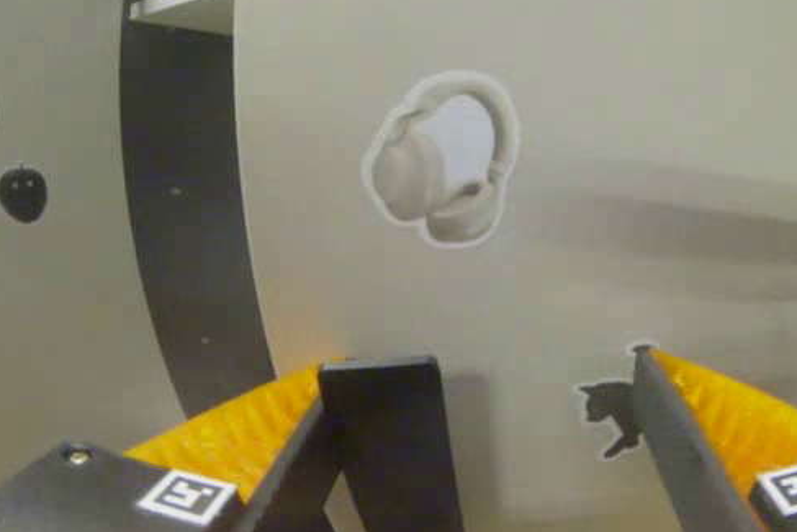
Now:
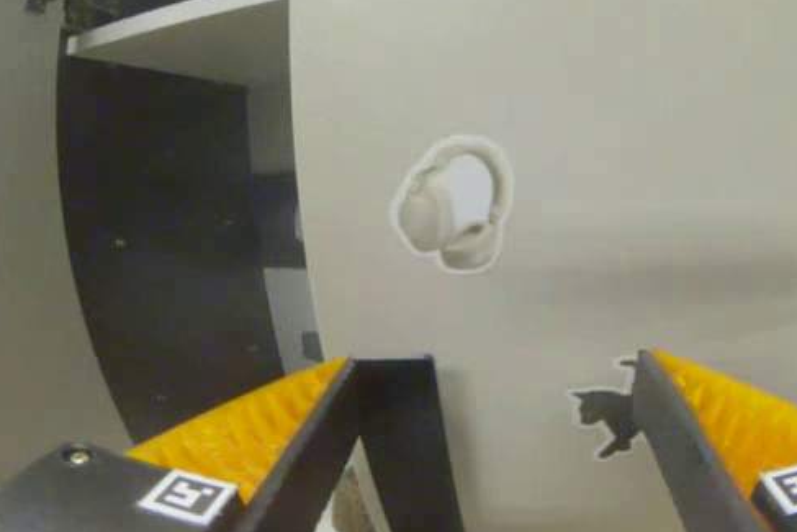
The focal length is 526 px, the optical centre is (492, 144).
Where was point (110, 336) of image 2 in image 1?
[160, 277]
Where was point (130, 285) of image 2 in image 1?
[182, 231]
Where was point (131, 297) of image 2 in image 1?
[183, 242]
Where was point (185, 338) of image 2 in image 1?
[233, 283]
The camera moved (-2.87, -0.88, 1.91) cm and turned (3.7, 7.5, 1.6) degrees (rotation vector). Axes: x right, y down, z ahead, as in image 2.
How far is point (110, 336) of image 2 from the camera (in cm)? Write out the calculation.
In image 1: (160, 277)
Lens distortion: too large to triangulate
Depth: about 30.6 cm
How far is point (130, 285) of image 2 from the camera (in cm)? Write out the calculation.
In image 1: (182, 231)
Lens distortion: too large to triangulate
Depth: about 34.6 cm
